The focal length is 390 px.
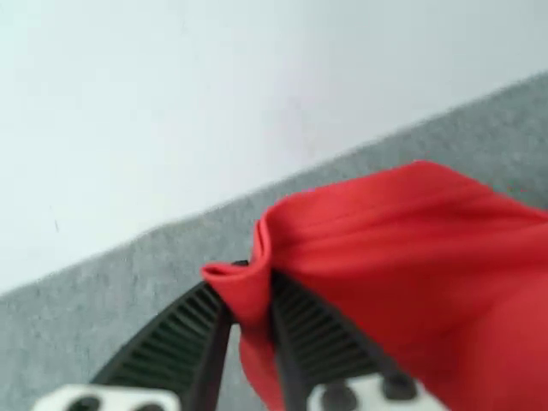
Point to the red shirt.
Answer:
(412, 249)

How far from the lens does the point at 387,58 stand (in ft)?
0.96

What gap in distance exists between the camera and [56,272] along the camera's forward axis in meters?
0.36

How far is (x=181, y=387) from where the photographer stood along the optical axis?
0.265ft

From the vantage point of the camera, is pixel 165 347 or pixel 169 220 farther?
pixel 169 220

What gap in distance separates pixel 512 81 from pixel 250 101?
0.22 metres

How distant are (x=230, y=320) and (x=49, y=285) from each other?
301 mm

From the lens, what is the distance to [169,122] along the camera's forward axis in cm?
29.3

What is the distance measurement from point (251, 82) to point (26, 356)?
0.938ft

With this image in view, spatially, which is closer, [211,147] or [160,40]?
[160,40]

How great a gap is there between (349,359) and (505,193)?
0.796ft

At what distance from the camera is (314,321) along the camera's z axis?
4.03 inches

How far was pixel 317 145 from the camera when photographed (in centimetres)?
33.3

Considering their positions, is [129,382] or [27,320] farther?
[27,320]

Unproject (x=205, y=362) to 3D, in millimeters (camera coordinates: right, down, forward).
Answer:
(-15, 36, 89)

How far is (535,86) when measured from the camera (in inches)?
12.32

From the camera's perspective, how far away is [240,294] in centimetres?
11.4

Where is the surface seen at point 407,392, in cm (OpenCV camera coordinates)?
(2.6, 3.6, 7.5)
